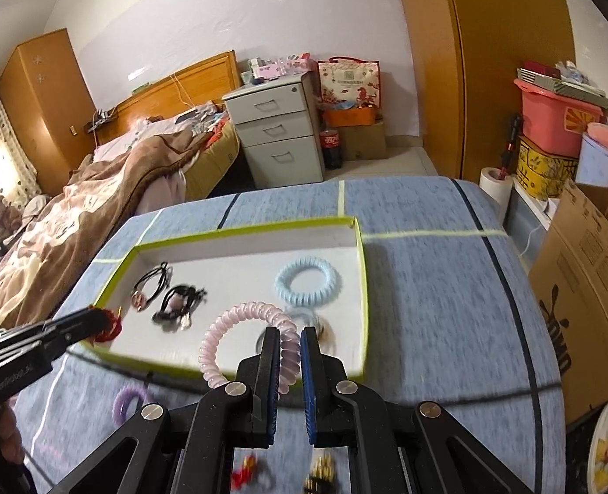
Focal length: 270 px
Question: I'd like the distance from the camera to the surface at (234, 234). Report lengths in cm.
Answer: about 27.2 cm

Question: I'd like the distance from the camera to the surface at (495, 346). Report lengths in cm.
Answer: about 15.1 cm

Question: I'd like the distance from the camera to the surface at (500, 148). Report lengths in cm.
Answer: about 74.0 cm

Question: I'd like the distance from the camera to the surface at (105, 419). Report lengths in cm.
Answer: about 15.5 cm

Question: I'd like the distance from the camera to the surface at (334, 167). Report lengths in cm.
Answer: about 149.0 cm

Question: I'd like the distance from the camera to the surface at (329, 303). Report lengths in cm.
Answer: about 21.4 cm

